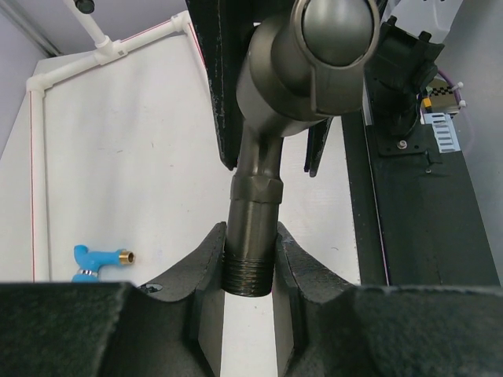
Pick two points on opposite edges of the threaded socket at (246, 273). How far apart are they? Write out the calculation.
Real span ≈ 1.3 cm
Endpoints: (243, 295), (249, 259)
Span in the image = √((249 - 243)² + (295 - 259)²) = 36 px
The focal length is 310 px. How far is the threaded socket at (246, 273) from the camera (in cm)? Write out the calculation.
Distance from the camera = focal length × real span / span in the image = 310 × 1.3 / 36 = 11.2 cm
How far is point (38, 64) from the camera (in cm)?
74.8
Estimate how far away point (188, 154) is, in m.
0.551
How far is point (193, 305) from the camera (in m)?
0.062
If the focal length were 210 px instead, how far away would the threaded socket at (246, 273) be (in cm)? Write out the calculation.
Distance from the camera = focal length × real span / span in the image = 210 × 1.3 / 36 = 7.6 cm
